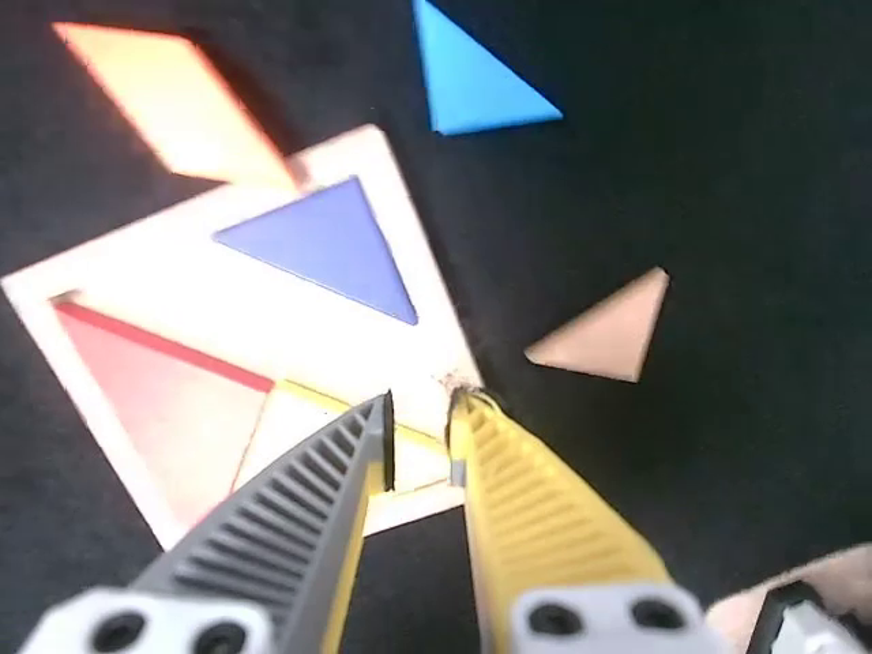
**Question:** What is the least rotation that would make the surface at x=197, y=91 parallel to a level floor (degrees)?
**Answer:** about 4°

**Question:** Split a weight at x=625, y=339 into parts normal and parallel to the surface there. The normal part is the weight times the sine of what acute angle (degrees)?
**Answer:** about 81°

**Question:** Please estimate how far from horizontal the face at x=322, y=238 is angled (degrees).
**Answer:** about 1°

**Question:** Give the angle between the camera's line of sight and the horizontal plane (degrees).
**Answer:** about 70°

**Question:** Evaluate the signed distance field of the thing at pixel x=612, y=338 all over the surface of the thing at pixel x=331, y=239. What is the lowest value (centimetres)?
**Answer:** about 4 centimeters

